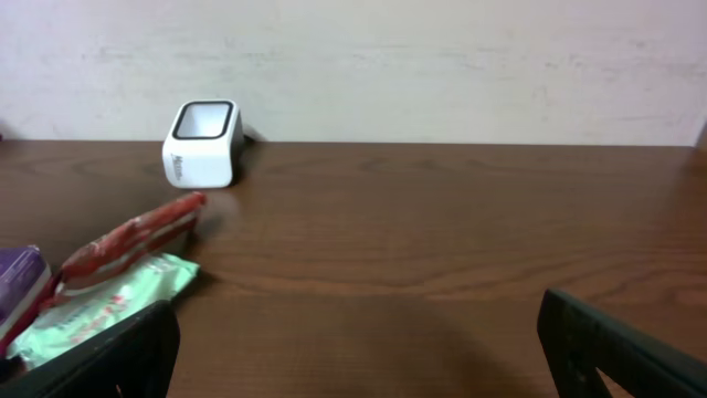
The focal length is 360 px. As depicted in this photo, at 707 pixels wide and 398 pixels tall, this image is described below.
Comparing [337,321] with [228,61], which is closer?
[337,321]

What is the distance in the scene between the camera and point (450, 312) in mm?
301

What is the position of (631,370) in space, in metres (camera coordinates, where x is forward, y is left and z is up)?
(0.066, -0.053, -0.032)

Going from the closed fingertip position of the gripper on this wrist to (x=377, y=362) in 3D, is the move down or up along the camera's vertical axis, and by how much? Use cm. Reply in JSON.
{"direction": "down", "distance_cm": 8.6}

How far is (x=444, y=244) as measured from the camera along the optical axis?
1.242ft

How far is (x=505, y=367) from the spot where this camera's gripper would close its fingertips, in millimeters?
216

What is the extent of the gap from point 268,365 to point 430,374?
11.6 cm

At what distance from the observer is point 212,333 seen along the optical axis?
0.284 m

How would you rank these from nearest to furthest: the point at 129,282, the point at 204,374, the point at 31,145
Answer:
the point at 204,374, the point at 129,282, the point at 31,145

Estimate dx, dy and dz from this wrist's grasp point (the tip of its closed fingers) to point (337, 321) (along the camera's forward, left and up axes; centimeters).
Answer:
(19.9, 1.0, -6.7)

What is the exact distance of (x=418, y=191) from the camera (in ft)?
1.552

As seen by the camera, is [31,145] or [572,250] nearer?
[572,250]

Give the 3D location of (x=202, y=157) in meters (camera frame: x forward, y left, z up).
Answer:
(0.454, 0.187, 0.051)

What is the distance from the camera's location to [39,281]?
297 mm

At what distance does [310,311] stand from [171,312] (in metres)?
0.221

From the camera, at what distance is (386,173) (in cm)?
52.0

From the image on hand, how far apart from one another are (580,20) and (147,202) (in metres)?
0.647

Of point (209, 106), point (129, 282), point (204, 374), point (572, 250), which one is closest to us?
point (204, 374)

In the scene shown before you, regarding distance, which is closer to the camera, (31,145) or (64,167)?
(64,167)

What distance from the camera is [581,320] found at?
8.0 centimetres

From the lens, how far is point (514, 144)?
1.993 feet

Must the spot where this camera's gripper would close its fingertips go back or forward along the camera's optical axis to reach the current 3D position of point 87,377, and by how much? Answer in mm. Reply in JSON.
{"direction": "back", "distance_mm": 32}

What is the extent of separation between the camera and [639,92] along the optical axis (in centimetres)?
55.9

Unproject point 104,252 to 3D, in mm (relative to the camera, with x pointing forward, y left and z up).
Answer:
(318, 220, -49)

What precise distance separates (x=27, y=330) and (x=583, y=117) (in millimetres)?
731

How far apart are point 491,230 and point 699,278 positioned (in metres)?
0.187

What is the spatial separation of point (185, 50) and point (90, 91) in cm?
18.6
